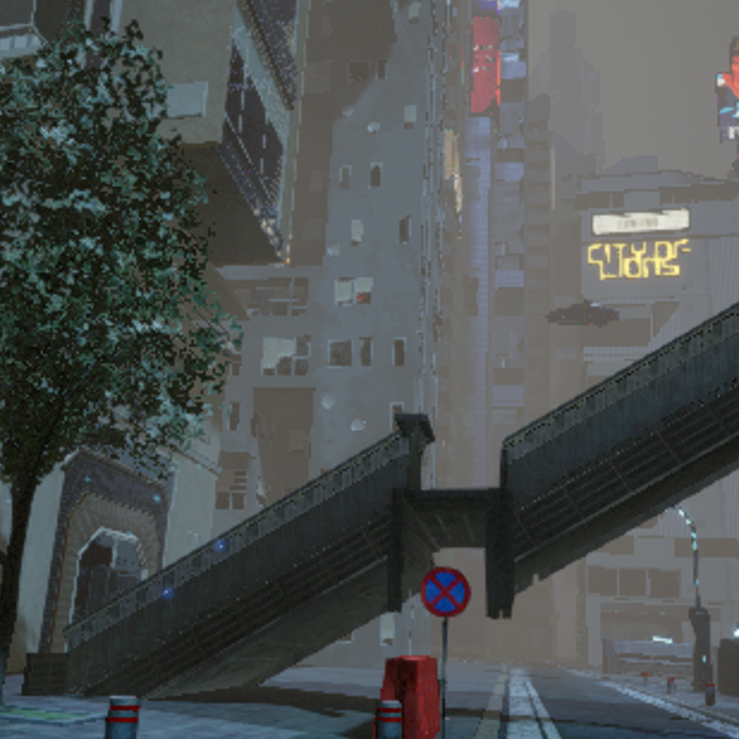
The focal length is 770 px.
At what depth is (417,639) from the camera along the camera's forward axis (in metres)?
35.6

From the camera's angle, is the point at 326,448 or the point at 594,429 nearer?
the point at 594,429

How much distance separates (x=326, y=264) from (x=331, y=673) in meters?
20.1

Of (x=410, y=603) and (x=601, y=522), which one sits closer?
(x=601, y=522)

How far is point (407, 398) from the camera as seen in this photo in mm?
33555

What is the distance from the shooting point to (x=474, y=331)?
7333 cm

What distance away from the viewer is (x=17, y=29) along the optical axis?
1713cm

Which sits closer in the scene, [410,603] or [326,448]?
[410,603]

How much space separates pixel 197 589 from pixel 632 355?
72.7m

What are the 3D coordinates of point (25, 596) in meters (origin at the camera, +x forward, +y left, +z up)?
(14.68, 6.99, -4.63)

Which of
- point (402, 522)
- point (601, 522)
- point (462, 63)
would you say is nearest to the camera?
point (402, 522)

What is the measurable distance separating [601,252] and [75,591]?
244 feet

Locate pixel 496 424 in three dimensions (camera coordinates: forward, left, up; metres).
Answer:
(72.69, -11.71, -5.53)

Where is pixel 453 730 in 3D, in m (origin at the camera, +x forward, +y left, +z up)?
(9.66, -1.08, -4.75)

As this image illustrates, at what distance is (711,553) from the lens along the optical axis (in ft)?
239

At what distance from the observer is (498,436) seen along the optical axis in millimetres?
72275

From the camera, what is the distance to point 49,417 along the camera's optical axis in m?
7.38

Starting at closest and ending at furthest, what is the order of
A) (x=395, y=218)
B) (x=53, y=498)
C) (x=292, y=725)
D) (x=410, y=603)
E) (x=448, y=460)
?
(x=292, y=725) < (x=53, y=498) < (x=410, y=603) < (x=395, y=218) < (x=448, y=460)

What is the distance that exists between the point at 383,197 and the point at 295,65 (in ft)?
40.0

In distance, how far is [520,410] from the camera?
7374 cm

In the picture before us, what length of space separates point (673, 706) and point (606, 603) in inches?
2173

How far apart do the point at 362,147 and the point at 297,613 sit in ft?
102

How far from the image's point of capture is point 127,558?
19077mm
